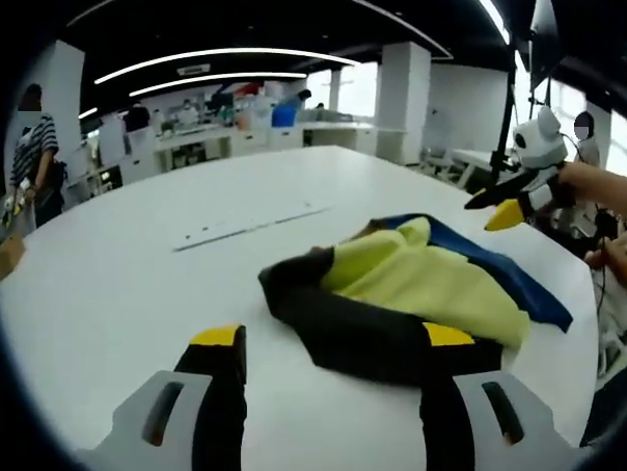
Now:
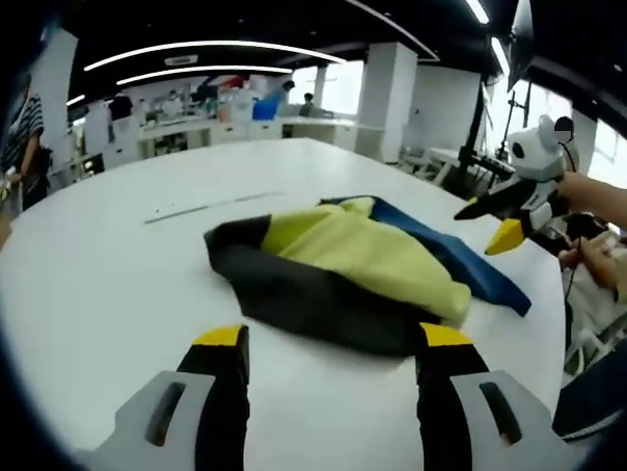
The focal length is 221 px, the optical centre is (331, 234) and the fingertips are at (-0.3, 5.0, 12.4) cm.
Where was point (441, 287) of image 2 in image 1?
[512, 321]
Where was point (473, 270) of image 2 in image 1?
[526, 292]
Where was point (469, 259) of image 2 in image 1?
[522, 280]
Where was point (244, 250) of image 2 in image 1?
[307, 292]
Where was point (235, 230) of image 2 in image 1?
[294, 268]
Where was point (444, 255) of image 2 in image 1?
[507, 282]
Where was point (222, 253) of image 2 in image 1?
[282, 296]
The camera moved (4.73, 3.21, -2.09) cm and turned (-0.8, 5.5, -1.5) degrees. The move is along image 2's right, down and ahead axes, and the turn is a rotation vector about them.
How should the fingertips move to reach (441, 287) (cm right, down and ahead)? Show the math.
Same point in image 1: (512, 321)
Lens distortion: too large to triangulate
Depth by eye ~ 17.1 cm
Right of the camera ~ 9.6 cm
Down from the camera ~ 4.6 cm
Offset = (right, down, depth) - fingertips = (9.6, 4.6, 17.1) - (-0.3, 5.0, 12.4) = (9.9, -0.4, 4.7) cm
Between the fingers? no
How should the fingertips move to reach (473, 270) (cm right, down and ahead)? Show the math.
Same point in image 1: (526, 292)
Lens distortion: too large to triangulate
Depth by eye ~ 23.9 cm
Right of the camera ~ 18.4 cm
Down from the camera ~ 4.7 cm
Offset = (right, down, depth) - fingertips = (18.4, 4.7, 23.9) - (-0.3, 5.0, 12.4) = (18.7, -0.3, 11.5) cm
Between the fingers? no
